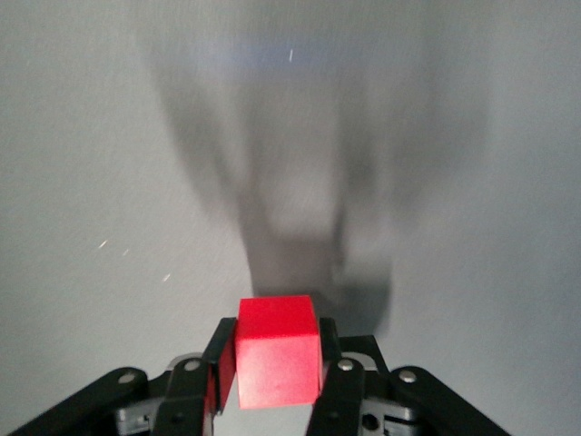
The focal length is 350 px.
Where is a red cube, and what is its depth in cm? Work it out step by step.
Location: (278, 338)
Opposite edges: (273, 297), (282, 406)
Size in the image = √((282 − 273)² + (406 − 297)²) = 109 px
Actual size ≈ 4.5 cm
Depth = focal length × actual size ÷ size in the image = 350 × 4.5 ÷ 109 = 14.4 cm
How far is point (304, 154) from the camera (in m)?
0.161
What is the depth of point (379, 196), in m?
0.168
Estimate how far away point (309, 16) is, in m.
0.139
